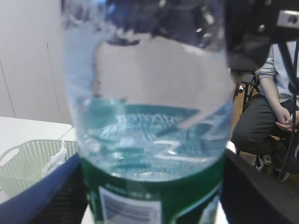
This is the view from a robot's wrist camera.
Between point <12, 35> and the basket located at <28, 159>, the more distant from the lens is point <12, 35>.
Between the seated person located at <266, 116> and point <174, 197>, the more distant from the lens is the seated person located at <266, 116>.
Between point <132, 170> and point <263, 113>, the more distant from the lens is point <263, 113>.
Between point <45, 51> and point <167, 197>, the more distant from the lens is point <45, 51>.
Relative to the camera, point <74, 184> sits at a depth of 9.7 cm.
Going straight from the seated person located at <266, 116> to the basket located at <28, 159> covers 117.6 cm.
